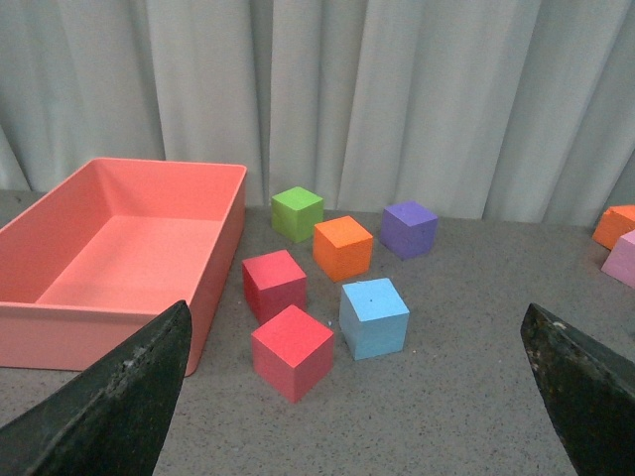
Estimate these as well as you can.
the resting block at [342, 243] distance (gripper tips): 17 inches
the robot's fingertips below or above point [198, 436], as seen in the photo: above
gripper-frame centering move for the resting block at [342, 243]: 1 inch right, then 8 inches down
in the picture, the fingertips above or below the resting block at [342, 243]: below
